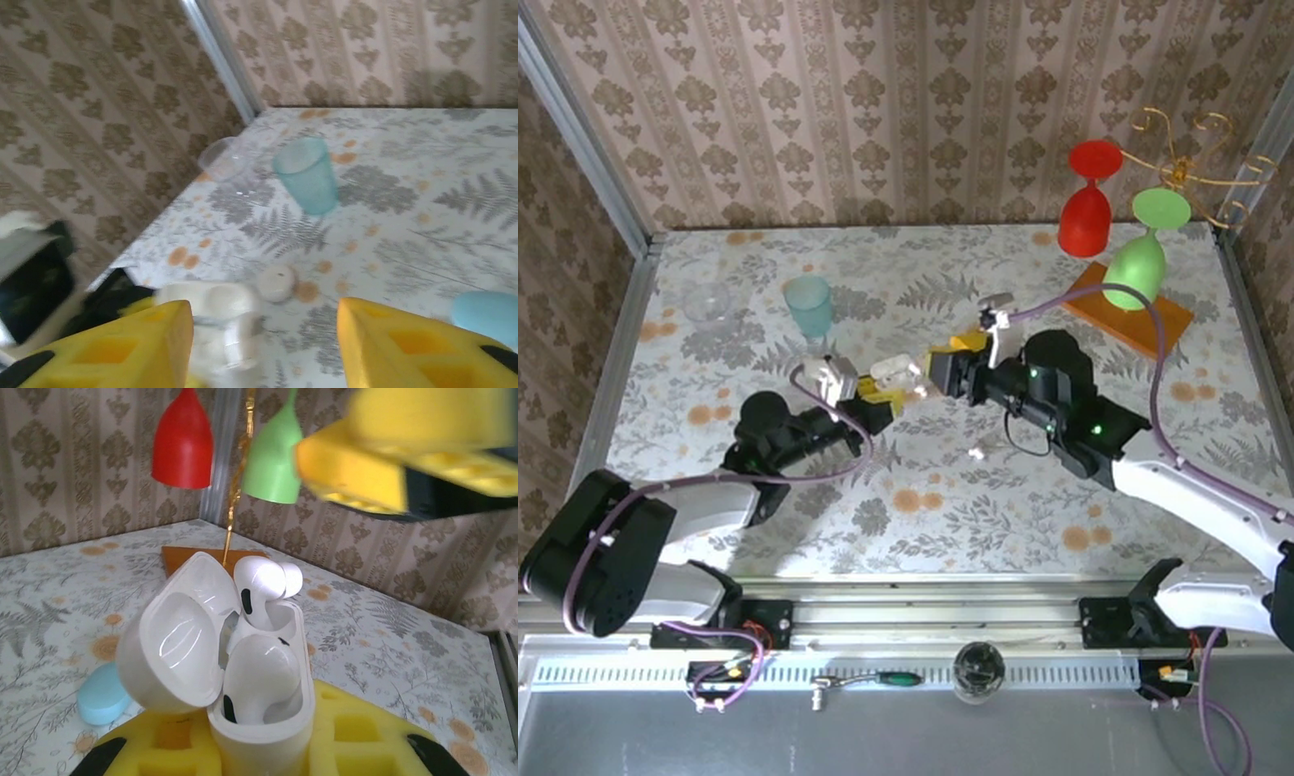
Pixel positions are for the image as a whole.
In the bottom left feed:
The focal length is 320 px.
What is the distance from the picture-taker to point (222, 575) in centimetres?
10.0

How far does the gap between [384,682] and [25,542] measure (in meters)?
0.585

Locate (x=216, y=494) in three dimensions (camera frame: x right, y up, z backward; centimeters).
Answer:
(-11.6, 23.6, -86.4)

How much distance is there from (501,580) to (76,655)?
0.720m

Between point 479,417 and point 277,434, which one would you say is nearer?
point 479,417

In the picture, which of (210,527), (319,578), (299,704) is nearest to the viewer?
(299,704)

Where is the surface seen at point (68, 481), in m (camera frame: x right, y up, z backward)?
(-0.321, 0.171, -0.537)

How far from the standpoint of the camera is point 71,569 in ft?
1.602

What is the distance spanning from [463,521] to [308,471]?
0.602m

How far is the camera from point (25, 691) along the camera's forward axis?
0.944 ft

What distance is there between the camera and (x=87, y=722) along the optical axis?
27.4 centimetres

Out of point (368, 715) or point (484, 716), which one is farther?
point (484, 716)

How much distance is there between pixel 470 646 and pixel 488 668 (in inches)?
2.31

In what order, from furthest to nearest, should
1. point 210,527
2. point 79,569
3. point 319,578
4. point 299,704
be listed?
point 210,527 > point 319,578 > point 79,569 > point 299,704

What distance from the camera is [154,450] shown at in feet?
1.356

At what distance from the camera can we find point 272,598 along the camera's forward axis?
0.100 m

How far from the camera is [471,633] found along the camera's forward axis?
596 mm

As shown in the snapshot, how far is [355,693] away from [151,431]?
61.0 cm

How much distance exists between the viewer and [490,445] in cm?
8.1

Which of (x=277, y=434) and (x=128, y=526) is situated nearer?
(x=277, y=434)

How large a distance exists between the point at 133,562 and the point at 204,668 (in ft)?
1.756

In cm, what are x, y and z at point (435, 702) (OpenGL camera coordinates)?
(22.2, -15.2, -39.7)

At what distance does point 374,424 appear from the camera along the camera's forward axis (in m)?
0.092
